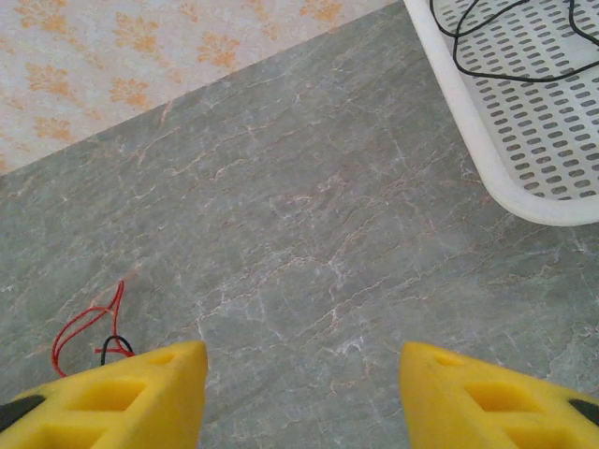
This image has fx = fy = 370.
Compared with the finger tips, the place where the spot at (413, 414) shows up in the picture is lower.
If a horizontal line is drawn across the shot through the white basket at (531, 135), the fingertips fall below it.
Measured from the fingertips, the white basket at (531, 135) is 30cm away.
